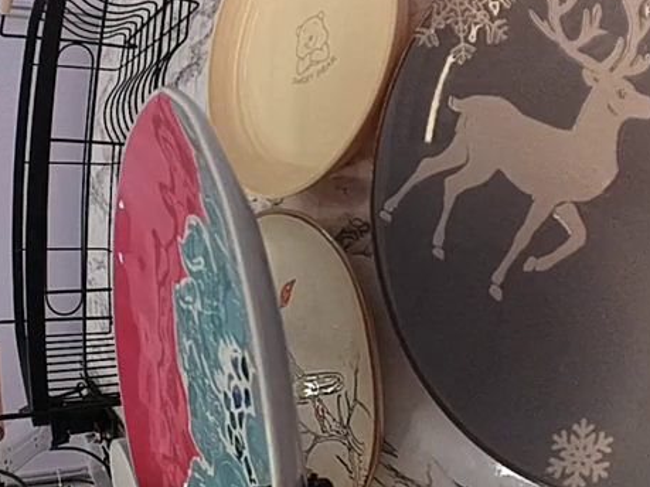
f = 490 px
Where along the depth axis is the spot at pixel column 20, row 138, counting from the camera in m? 0.534 metres
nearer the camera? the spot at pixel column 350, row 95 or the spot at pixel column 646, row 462 the spot at pixel column 646, row 462
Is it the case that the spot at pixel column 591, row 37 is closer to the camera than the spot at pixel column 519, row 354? yes
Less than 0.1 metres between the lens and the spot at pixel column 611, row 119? no
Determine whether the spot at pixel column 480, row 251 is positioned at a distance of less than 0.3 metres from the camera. yes
